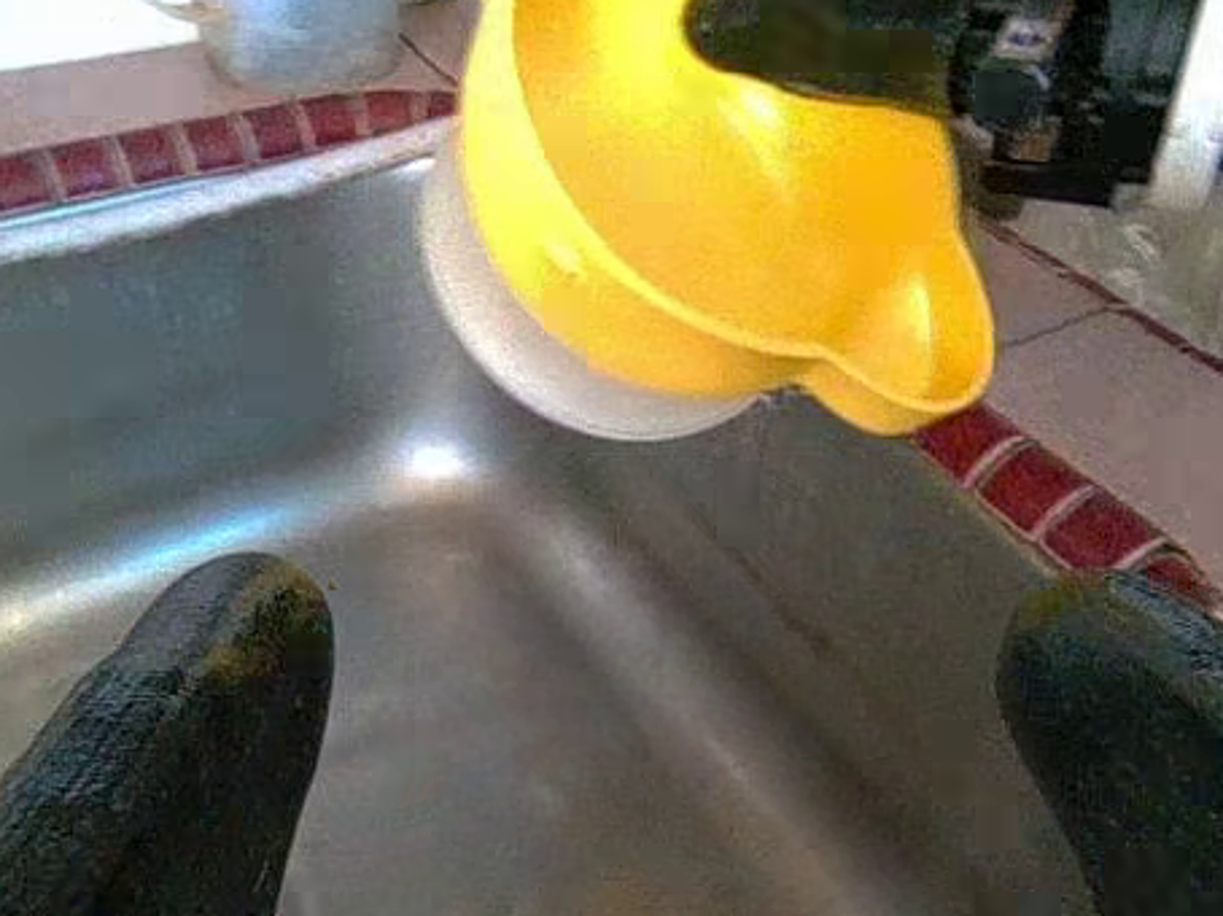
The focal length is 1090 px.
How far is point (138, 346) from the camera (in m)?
0.336
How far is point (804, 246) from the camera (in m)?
0.246
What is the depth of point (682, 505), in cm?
34.5
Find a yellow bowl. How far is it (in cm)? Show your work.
Position in the image: (723, 235)
Edges: (464, 167), (952, 167)
Size in pixels = 952 − 464 = 488 px
True size ≈ 10.1 cm
Distance = focal length × true size / size in pixels = 1090 × 10.1 / 488 = 22.6 cm
